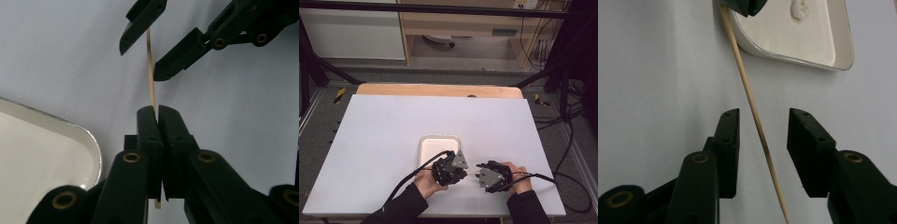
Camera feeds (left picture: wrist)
Let me know the depth of pixel (194, 86).
0.184 metres

Camera-wise, pixel (233, 85) or pixel (286, 24), which is closer?
Pixel (286, 24)

From the camera, how far is pixel (48, 146)?
0.156 metres

How far does the camera sit from pixel (216, 145)?
0.166 metres

Could you estimate how far pixel (256, 99) is from the camera?
0.181 metres

